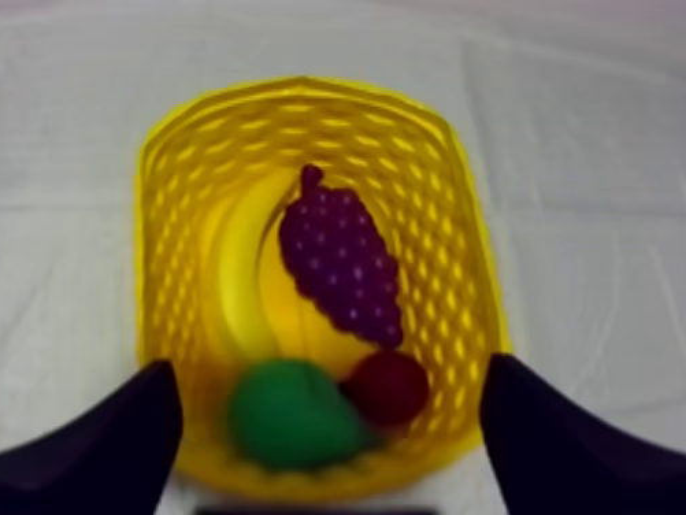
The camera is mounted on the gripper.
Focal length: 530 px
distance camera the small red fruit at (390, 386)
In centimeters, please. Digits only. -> 29.8
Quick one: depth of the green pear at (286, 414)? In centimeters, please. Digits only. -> 22.0
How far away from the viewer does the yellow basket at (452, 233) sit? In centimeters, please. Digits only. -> 31.2
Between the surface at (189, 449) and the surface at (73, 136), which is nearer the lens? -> surface at (189, 449)
